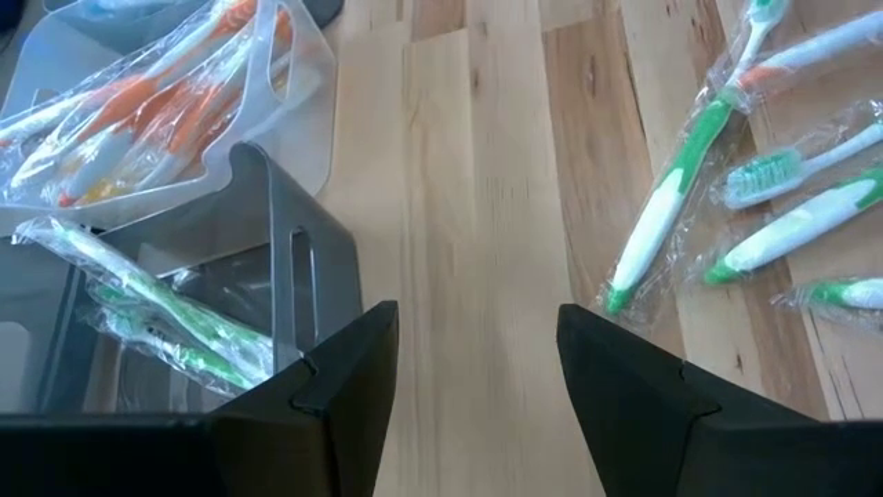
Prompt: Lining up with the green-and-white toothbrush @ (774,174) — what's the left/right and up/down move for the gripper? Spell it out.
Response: Right by thirteen centimetres, then up by two centimetres.

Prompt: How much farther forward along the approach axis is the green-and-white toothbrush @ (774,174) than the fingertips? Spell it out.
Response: Nine centimetres.

